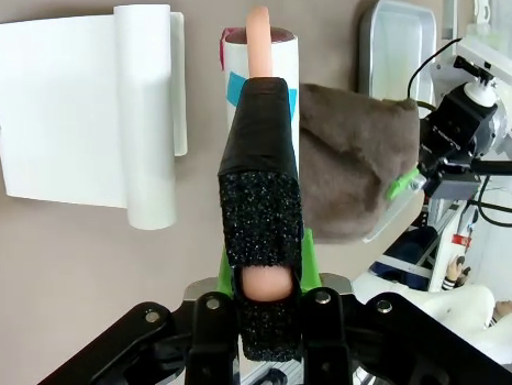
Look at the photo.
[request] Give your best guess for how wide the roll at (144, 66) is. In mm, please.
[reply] 25 mm
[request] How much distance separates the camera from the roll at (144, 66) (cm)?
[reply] 16.8 cm
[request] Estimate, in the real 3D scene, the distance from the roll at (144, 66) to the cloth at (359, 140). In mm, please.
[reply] 197 mm
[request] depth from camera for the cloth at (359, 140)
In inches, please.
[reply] 12.1 in
